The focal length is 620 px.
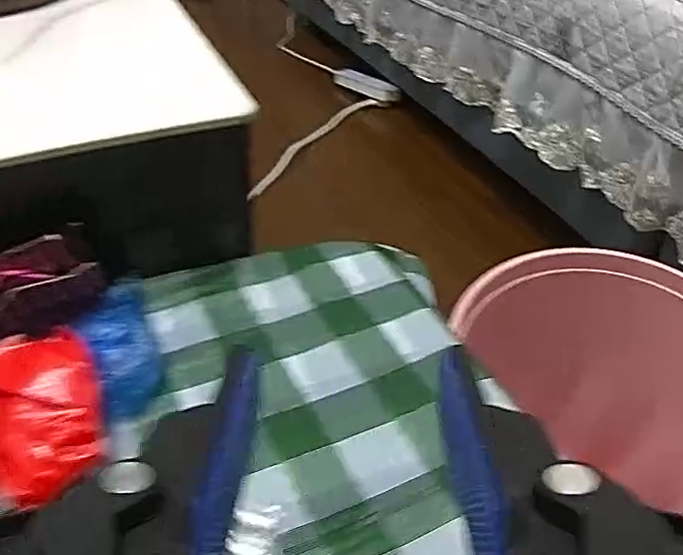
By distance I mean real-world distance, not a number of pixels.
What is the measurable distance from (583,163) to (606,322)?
378 mm

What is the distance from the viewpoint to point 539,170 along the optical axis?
0.886m

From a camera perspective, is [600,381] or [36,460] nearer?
[36,460]

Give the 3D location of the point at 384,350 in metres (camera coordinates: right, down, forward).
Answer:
(0.023, 0.039, 0.328)

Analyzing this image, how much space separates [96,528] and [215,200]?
286 mm

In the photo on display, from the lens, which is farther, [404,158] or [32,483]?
[404,158]

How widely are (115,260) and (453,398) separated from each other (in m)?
0.276

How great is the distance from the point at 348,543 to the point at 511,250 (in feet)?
2.426

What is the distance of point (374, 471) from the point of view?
27.1cm

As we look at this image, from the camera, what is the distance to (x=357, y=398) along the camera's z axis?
0.304 metres

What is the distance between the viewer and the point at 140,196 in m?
0.321

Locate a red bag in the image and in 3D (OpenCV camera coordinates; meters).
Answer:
(30, 416), at (-0.135, 0.064, 0.242)

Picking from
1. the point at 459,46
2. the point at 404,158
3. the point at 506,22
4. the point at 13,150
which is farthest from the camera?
the point at 404,158

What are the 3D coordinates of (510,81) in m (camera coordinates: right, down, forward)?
(0.252, -0.287, 0.859)

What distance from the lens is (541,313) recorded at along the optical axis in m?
0.470

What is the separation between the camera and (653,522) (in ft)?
0.227

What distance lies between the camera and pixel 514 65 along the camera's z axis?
0.854 m

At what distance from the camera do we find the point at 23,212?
0.295 m
